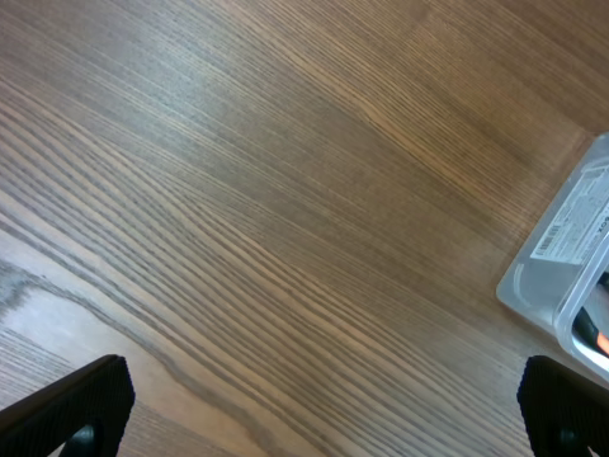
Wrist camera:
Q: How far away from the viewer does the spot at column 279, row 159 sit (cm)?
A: 30.8
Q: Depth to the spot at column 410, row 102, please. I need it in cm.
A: 30.9
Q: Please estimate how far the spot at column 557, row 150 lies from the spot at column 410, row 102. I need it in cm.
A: 12.7
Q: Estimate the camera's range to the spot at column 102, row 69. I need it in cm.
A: 29.8
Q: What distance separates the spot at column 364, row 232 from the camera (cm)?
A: 31.4
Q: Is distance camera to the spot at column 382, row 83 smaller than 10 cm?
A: No
